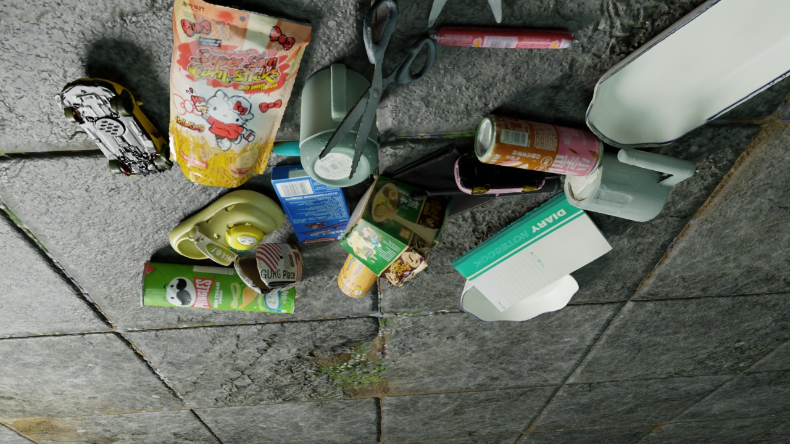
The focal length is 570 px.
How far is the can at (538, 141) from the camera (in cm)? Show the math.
Edge pixels: (475, 136), (601, 157)
Real size parallel to the image plane ≈ 15.5 cm
Size in the image = √((601 − 475)² + (157 − 136)²) = 128 px
Distance from the camera = focal length × real size ÷ size in the image = 570 × 15.5 ÷ 128 = 69.0 cm
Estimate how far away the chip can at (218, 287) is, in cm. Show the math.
Edge pixels: (142, 283), (295, 294)
Real size parallel to the image plane ≈ 24.6 cm
Size in the image = √((295 − 142)² + (294 − 283)²) = 153 px
Distance from the camera = focal length × real size ÷ size in the image = 570 × 24.6 ÷ 153 = 91.6 cm
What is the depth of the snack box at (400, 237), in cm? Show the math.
Edge pixels: (417, 187), (374, 274)
Real size parallel to the image plane ≈ 13.0 cm
Size in the image = √((417 − 374)² + (274 − 187)²) = 97 px
Distance from the camera = focal length × real size ÷ size in the image = 570 × 13.0 ÷ 97 = 76.4 cm
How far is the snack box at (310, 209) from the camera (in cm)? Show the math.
Edge pixels: (296, 164), (333, 241)
Real size parallel to the image plane ≈ 11.7 cm
Size in the image = √((333 − 296)² + (241 − 164)²) = 85 px
Distance from the camera = focal length × real size ÷ size in the image = 570 × 11.7 ÷ 85 = 78.5 cm
